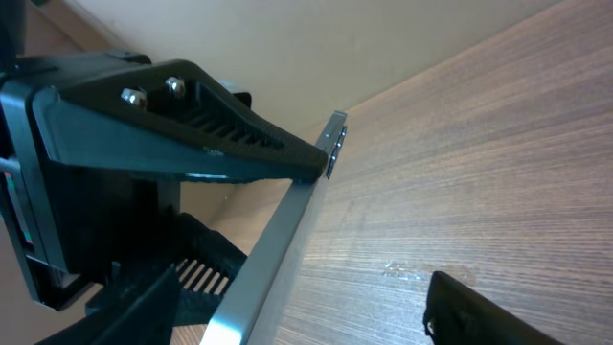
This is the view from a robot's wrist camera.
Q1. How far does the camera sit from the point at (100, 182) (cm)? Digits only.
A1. 11.6

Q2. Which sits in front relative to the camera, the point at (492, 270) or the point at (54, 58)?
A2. point at (54, 58)

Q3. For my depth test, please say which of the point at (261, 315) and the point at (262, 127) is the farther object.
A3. point at (262, 127)

